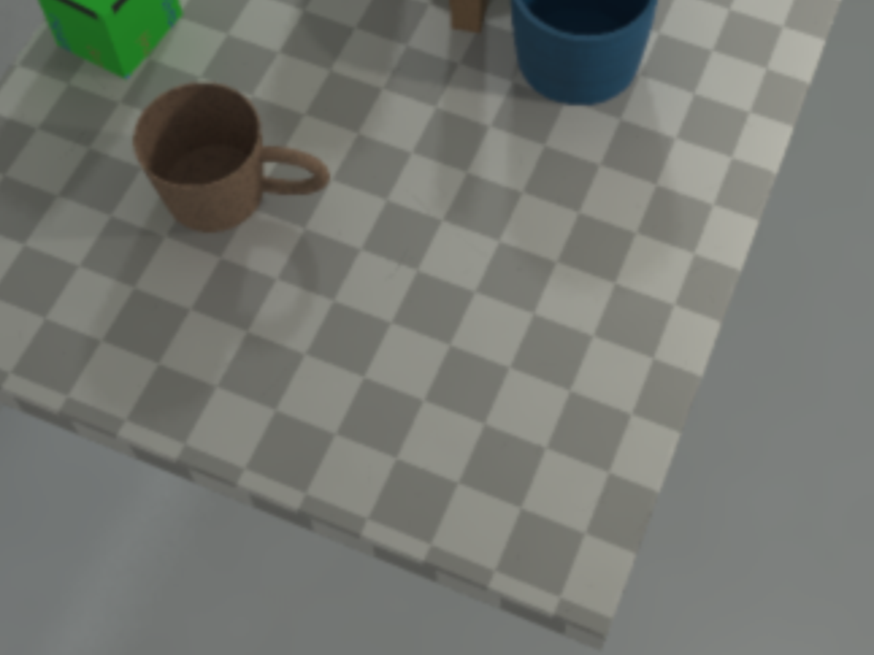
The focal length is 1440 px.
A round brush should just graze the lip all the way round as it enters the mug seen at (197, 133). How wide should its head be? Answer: 0.07 m
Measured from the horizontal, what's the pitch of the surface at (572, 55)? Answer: 89 degrees
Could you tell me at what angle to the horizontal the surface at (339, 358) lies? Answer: 0 degrees
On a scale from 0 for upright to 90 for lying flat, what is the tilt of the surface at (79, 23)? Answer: 1 degree
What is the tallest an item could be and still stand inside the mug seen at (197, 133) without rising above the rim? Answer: 0.06 m
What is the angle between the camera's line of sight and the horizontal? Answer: 64 degrees
